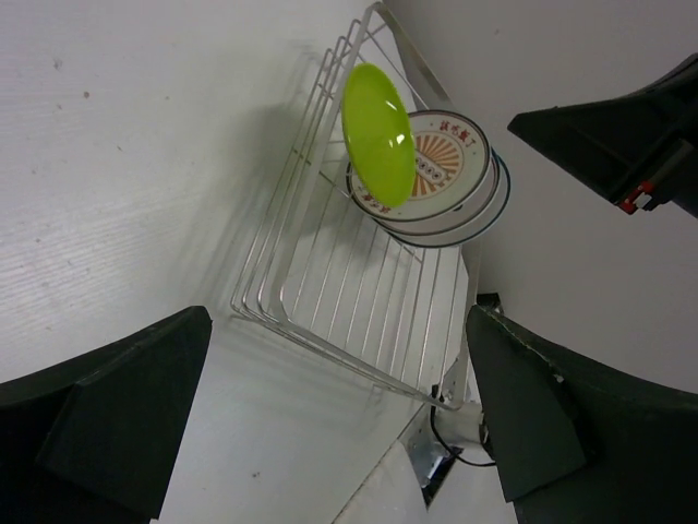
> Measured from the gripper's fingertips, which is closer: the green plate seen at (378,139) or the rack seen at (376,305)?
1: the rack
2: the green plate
2
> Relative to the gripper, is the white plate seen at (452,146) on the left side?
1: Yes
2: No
2
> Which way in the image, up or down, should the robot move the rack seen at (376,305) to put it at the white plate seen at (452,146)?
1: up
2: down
1
